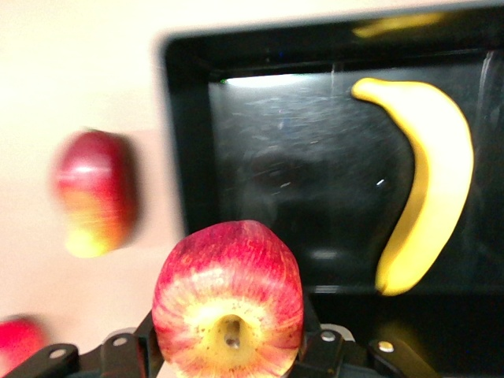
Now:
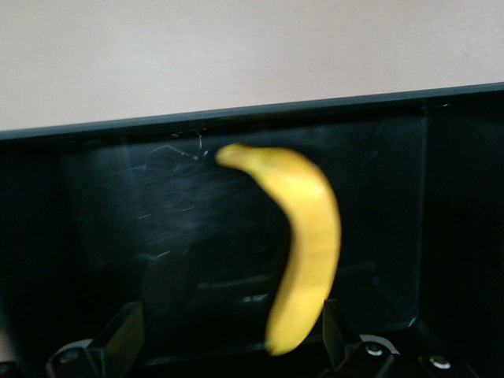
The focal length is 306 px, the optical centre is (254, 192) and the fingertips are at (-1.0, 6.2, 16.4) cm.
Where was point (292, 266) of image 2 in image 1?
[414, 202]
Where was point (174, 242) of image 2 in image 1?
[294, 175]
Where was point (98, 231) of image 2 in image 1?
[229, 158]
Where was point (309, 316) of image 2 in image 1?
[428, 254]
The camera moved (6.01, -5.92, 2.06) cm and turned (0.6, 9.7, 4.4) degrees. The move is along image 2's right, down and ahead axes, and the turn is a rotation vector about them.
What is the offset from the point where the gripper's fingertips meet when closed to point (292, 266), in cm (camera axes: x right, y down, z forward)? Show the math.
Match in image 1: (414, 202)
Lens distortion: small
Without the rotation = (414, 202) rotated by (-0.6, -9.7, -4.4) degrees = (353, 195)
Shift in y = 195 - 266 = -71 px
Pixels from centre = 195 - 192 = 3 px
Depth = (focal length × move down - pixels from centre × move ahead) / shift = (306 × (-5.92) - 3 × 2.06) / (-71) = (-1811.52 - 6.18) / (-71) = -1817.7 / (-71) = 25.6 cm
Right of the camera = (x - centre x) × depth / focal length = (292 - 254) × 25.6 / 306 = 3.2 cm
Down from the camera = (y - centre y) × depth / focal length = (266 - 192) × 25.6 / 306 = 6.2 cm
From the fingertips = (right, down, depth) - fingertips = (3.2, 6.2, 25.6) - (-1.0, 6.2, 16.4) = (4.2, 0.0, 9.2) cm
Between the fingers? no
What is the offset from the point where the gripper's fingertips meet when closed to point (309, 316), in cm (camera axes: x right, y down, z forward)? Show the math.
Match in image 1: (428, 254)
Lens distortion: small
Without the rotation = (428, 254) rotated by (-0.6, -9.7, -4.4) degrees = (369, 242)
Shift in y = 242 - 316 = -74 px
Pixels from centre = 242 - 192 = 50 px
Depth = (focal length × move down - pixels from centre × move ahead) / shift = (306 × (-5.92) - 50 × 2.06) / (-74) = (-1811.52 - 103) / (-74) = -1914.52 / (-74) = 25.9 cm
Right of the camera = (x - centre x) × depth / focal length = (309 - 254) × 25.9 / 306 = 4.7 cm
Down from the camera = (y - centre y) × depth / focal length = (316 - 192) × 25.9 / 306 = 10.5 cm
From the fingertips = (right, down, depth) - fingertips = (4.7, 10.5, 25.9) - (-1.0, 6.2, 16.4) = (5.7, 4.3, 9.5) cm
Between the fingers? no
